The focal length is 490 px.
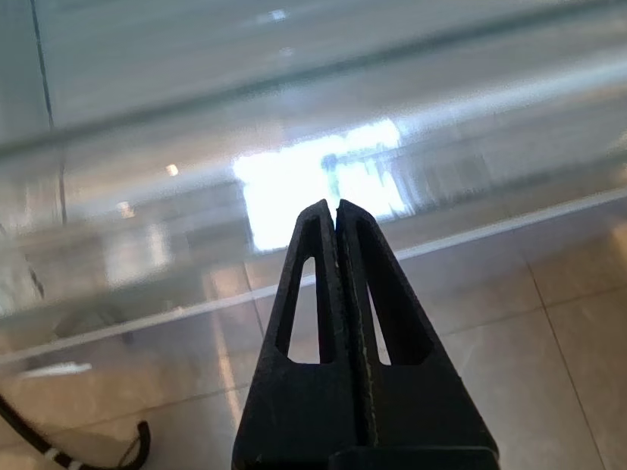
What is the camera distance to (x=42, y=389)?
3.408 feet

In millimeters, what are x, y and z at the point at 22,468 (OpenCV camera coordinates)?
(-614, 492, 999)

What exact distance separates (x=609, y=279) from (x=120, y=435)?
3.744 feet

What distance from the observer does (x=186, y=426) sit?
1024 millimetres

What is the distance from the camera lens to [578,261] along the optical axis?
115.3 centimetres

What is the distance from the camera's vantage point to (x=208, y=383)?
104.9cm

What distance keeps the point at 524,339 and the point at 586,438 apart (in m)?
0.234

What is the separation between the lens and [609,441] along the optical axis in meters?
1.057

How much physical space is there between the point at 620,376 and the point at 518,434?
26.5 centimetres

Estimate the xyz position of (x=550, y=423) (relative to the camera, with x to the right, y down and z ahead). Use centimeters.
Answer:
(50.2, 40.2, 106.3)

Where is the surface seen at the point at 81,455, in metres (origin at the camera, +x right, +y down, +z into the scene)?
(-0.490, 0.465, 1.006)

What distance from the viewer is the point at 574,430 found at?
3.481ft

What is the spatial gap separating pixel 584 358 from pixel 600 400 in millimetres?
91

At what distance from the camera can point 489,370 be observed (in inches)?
42.75

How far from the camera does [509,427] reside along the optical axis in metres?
1.058

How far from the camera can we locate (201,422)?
1.026 m
